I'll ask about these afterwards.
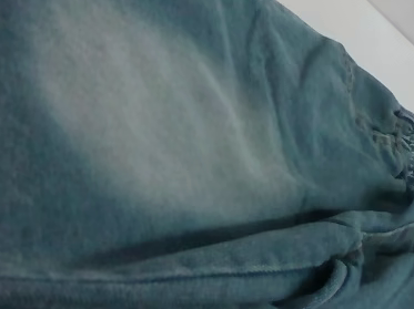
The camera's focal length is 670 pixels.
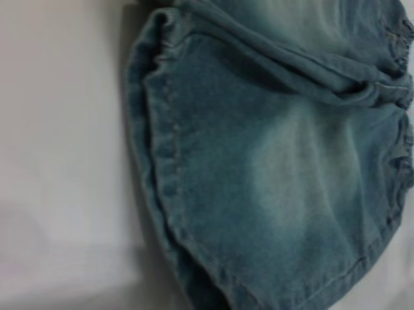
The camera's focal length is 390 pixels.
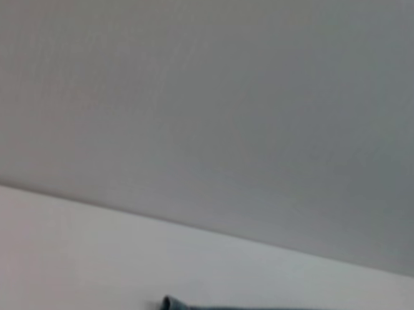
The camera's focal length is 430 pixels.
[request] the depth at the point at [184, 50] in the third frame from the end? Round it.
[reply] 32 cm
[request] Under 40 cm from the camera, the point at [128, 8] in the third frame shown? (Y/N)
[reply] Y
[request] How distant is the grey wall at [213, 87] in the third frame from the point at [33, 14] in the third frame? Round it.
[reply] 12 cm
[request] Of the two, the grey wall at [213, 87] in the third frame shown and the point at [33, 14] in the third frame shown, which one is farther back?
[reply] The grey wall at [213, 87] in the third frame shown
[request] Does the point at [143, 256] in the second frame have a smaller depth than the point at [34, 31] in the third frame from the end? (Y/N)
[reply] Y
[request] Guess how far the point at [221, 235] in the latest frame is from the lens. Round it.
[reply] 39 cm
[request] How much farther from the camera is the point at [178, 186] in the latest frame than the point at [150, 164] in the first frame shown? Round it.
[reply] 8 cm
